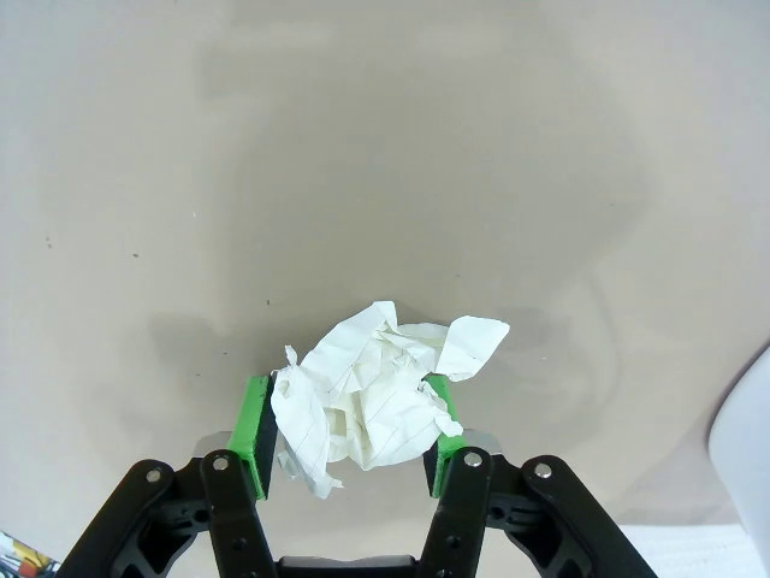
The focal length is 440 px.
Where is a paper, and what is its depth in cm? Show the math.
Pixel: (356, 400)
Endpoints: (284, 435), (507, 324)
Size in pixels = √((507 − 284)² + (435 − 324)²) = 249 px
True size ≈ 7.6 cm
Depth = focal length × true size / size in pixels = 440 × 7.6 / 249 = 13.4 cm
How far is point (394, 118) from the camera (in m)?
0.105
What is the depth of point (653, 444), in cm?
17.9
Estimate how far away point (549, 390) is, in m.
0.154
